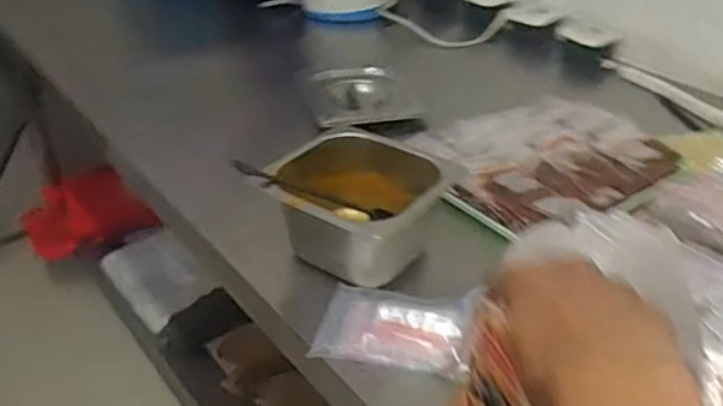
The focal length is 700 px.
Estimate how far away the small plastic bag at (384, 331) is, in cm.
65.4
